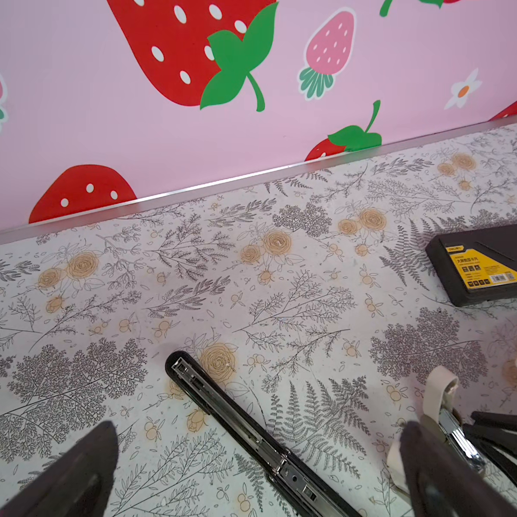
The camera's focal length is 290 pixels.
<question>how far ahead along the gripper direction is the aluminium strip at (x=216, y=187)
Options: 41 centimeters | 78 centimeters</question>
<answer>41 centimeters</answer>
<question>Relative to my fingertips, how far to the side is the aluminium strip at (x=216, y=187)?
Options: right by 7 centimeters | left by 7 centimeters</question>
<answer>left by 7 centimeters</answer>
<question>Is the yellow paper label at (x=481, y=272) positioned to the left or right of the gripper in this frame?
Options: right | left</question>
<answer>right</answer>
<question>If we only count the gripper's forward direction, how far is the yellow paper label at (x=481, y=272) from the fingertips?
Options: 9 centimeters | 15 centimeters | 43 centimeters | 25 centimeters</question>
<answer>25 centimeters</answer>
